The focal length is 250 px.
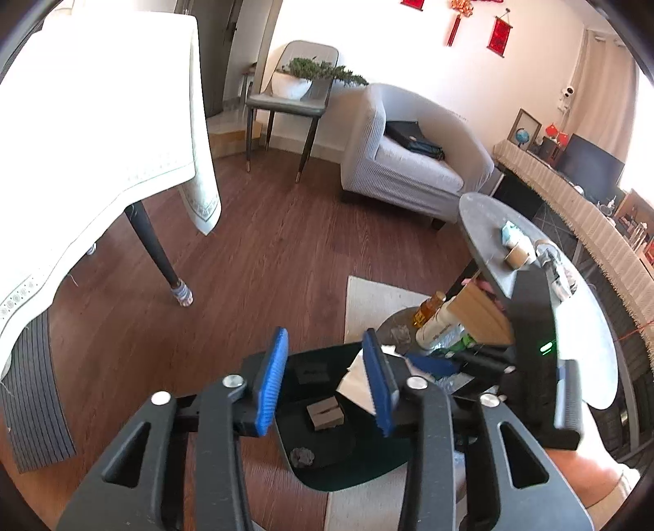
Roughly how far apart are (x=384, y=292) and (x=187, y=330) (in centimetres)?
68.2

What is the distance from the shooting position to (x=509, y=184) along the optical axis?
50.81 inches

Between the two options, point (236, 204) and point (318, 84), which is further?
point (318, 84)

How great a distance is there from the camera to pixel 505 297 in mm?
212

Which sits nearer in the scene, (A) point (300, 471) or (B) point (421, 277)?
(A) point (300, 471)

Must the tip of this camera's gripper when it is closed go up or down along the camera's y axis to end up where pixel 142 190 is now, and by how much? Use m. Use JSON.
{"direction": "up", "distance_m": 0.155}

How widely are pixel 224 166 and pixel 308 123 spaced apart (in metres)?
0.65

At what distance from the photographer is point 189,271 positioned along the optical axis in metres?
0.76

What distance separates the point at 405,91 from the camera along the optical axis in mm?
1206

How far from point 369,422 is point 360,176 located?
100.7 cm

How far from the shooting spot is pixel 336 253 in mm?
999

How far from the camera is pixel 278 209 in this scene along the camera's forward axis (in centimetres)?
111.6

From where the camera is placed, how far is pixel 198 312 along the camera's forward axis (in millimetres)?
674

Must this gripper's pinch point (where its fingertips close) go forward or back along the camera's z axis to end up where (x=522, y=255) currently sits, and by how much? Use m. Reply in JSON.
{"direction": "forward", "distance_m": 0.104}

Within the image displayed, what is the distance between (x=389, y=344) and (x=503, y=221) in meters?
0.40

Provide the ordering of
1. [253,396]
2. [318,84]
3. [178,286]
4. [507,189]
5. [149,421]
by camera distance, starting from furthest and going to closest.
[507,189]
[318,84]
[178,286]
[253,396]
[149,421]

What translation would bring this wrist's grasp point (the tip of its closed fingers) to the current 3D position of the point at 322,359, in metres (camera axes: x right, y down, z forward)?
(-0.004, 0.119, 0.286)

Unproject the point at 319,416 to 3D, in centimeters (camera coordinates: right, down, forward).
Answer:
(-1.5, 33.9, 51.5)

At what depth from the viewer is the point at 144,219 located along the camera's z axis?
41.9 centimetres

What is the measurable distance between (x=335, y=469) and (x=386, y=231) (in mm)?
1036

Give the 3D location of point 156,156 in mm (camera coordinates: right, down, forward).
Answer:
(-249, -169, 281)

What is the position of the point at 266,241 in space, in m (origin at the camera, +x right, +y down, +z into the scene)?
(-0.227, -0.114, 0.953)

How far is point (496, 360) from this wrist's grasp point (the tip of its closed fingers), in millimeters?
162

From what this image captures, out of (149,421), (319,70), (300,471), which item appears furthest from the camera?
(319,70)

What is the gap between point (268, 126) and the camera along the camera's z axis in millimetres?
1441

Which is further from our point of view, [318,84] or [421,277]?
[318,84]

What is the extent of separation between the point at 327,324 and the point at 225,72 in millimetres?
2683
